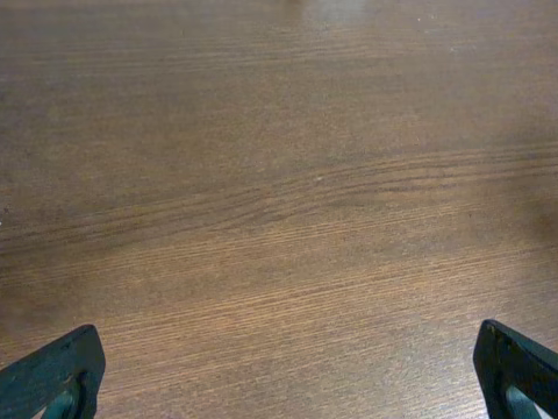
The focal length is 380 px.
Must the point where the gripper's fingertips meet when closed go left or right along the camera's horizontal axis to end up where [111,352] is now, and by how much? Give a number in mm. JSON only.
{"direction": "left", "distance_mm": 113}

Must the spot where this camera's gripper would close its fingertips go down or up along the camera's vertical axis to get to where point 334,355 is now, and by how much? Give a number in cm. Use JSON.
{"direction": "down", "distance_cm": 6.8}

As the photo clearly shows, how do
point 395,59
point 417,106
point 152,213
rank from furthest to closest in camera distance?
point 395,59
point 417,106
point 152,213

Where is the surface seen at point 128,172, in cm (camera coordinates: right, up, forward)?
(-12.3, 3.0, 31.2)

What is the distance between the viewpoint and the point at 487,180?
34.1 cm

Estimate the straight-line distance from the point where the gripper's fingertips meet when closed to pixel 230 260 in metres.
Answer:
0.195

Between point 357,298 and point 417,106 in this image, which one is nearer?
point 357,298

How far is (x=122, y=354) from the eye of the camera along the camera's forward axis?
25.1 centimetres

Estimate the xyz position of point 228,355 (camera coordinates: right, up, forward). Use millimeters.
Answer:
(-34, -99, 256)

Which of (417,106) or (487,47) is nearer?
(417,106)

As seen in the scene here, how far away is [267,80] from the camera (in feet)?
1.219

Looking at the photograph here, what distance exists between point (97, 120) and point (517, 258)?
0.379 m

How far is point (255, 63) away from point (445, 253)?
10.04 inches

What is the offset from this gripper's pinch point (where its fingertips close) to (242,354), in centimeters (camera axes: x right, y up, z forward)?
(-2.7, -6.5, 16.2)

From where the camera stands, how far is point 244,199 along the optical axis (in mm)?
310

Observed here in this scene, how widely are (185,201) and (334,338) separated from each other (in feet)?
0.507

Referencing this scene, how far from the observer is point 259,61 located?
0.383 meters

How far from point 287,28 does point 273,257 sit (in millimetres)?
262

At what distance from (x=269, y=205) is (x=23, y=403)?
0.246m

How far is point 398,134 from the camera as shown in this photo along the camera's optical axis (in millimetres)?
355

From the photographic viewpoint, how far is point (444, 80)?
1.294 feet

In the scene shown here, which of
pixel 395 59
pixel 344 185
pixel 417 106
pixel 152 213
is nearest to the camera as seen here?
pixel 152 213

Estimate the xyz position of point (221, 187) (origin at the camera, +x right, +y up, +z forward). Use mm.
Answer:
(-47, 18, 313)

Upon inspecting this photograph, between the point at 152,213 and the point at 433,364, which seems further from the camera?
the point at 152,213

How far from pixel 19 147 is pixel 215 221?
17.5 cm

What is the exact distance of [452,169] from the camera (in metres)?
0.343

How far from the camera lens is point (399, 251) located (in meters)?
0.301
